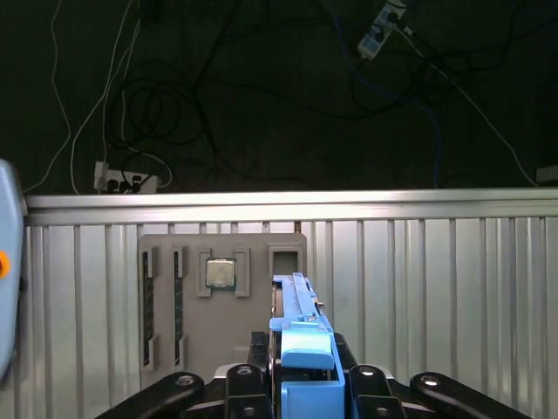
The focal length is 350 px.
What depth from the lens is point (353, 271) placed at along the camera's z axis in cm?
44.1

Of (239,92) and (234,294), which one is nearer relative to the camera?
(234,294)

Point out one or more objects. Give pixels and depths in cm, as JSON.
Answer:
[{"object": "grey fixture tray", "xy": [175, 305], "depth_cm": 41.4}, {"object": "disk", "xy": [304, 335], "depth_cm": 12.9}, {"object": "chip", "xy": [220, 273], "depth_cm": 41.7}, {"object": "ribbed metal table", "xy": [418, 289], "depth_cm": 44.3}]

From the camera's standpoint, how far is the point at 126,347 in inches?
17.21

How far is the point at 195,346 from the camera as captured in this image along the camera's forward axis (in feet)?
1.400

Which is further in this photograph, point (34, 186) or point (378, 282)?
point (34, 186)

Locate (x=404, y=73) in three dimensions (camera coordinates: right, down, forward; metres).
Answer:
(0.472, -0.526, 1.284)

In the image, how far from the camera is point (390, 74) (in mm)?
1284

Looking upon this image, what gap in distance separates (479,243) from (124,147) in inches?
47.76

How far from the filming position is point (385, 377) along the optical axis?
112 mm

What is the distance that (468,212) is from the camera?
0.442 meters

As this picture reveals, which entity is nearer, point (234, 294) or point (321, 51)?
point (234, 294)

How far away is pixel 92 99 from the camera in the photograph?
127.6cm

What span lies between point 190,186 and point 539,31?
4.715 feet

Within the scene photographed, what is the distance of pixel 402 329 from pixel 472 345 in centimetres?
9.5

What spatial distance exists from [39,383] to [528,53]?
1.725 m

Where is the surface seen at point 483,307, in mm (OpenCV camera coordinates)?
(266, 122, 445)

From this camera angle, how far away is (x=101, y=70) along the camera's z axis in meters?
1.275
